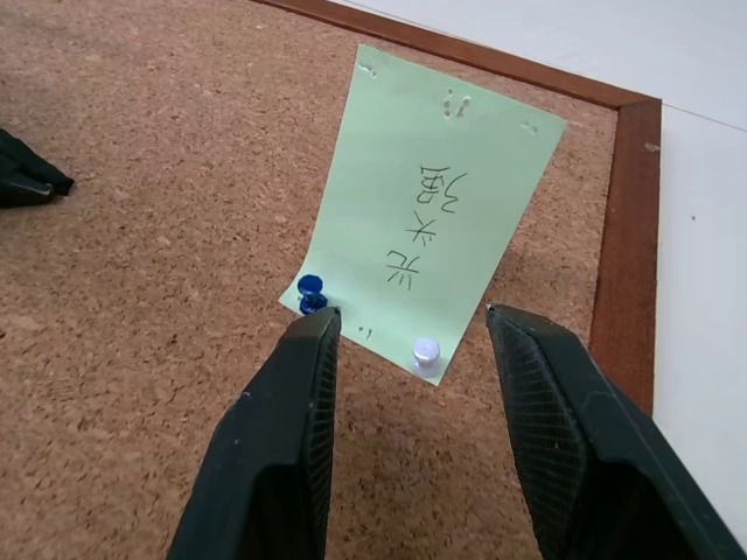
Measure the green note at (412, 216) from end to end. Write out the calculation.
True size ≈ 7.2 cm
Opposite edges: (363, 346), (463, 82)
Apparent size = √((463 - 363)² + (346 - 82)²) = 282 px
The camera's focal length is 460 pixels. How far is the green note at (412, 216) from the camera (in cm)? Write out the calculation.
Depth = focal length × true size / apparent size = 460 × 7.2 / 282 = 11.7 cm
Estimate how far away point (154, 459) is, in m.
0.103
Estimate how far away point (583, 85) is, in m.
0.212
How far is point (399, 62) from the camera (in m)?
0.108
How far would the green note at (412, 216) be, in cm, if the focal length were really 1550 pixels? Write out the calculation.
Depth = focal length × true size / apparent size = 1550 × 7.2 / 282 = 39.6 cm
